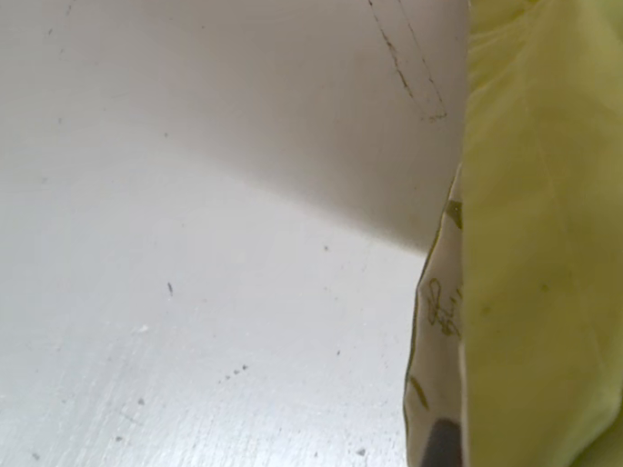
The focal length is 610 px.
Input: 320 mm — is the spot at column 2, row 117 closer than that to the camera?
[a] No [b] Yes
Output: b
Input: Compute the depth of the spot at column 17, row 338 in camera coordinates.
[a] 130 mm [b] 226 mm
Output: b
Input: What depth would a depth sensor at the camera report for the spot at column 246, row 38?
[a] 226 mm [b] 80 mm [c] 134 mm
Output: a
